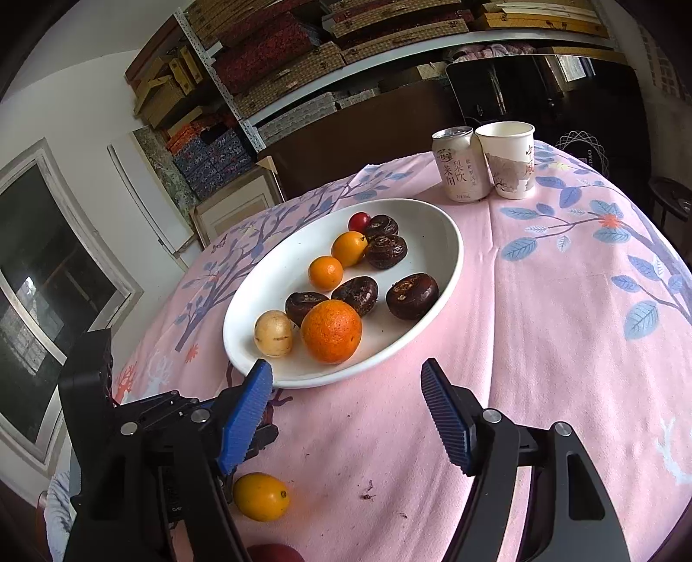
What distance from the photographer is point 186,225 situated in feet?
4.557

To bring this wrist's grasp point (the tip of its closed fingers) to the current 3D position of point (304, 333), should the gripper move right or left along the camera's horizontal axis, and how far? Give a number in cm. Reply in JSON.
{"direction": "left", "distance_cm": 3.2}

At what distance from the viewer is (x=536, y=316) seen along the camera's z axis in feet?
0.515

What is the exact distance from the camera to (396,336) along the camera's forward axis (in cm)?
19.9

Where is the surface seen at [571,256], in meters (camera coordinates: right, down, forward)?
(0.192, -0.033, 0.167)

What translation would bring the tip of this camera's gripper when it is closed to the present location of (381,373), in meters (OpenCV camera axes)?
(0.024, 0.022, 0.063)

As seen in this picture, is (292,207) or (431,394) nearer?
(431,394)

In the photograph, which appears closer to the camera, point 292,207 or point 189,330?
point 189,330

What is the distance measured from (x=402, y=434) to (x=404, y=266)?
16.0 centimetres

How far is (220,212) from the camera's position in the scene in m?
1.300

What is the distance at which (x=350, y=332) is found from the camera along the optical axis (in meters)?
0.186

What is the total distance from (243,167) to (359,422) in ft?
4.800

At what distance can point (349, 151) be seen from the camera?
1.029m

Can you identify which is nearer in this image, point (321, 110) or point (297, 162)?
point (321, 110)

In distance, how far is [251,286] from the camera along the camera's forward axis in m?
0.322

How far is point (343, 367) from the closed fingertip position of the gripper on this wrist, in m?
0.072

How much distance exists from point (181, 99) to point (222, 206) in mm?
726

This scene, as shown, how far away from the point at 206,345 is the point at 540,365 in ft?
1.207

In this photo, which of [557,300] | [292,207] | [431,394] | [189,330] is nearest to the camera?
[431,394]

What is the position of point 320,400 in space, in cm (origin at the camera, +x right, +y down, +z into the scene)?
(-2.1, 8.3, 19.7)

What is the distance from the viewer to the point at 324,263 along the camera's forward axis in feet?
0.861

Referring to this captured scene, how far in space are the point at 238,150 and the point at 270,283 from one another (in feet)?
4.080

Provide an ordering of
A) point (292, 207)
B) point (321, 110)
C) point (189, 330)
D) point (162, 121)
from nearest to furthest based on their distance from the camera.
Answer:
point (189, 330)
point (292, 207)
point (321, 110)
point (162, 121)

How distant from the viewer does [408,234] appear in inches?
11.41

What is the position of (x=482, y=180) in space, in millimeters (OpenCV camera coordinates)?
(166, -141, 277)

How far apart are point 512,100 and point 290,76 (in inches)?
36.17

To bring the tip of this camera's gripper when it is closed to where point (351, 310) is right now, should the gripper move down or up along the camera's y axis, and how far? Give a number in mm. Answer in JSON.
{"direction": "up", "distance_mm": 25}
